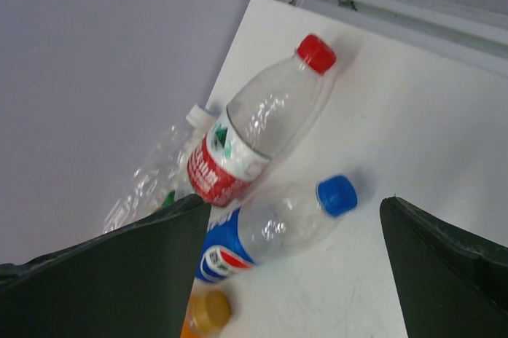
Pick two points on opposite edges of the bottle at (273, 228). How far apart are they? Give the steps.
Physical size ≈ 5.8 cm
Edges: (261, 194), (284, 256)
Apparent size = sqrt((284 - 261)^2 + (256 - 194)^2) = 66 px
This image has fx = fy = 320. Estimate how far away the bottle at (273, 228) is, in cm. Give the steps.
Distance from the camera = focal length * physical size / apparent size = 320 * 5.8 / 66 = 28.1 cm
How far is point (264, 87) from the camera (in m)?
0.273
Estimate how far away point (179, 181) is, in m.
0.350
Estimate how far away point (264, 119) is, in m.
0.271
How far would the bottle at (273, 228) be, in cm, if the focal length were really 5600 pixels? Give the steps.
Distance from the camera = focal length * physical size / apparent size = 5600 * 5.8 / 66 = 492.1 cm
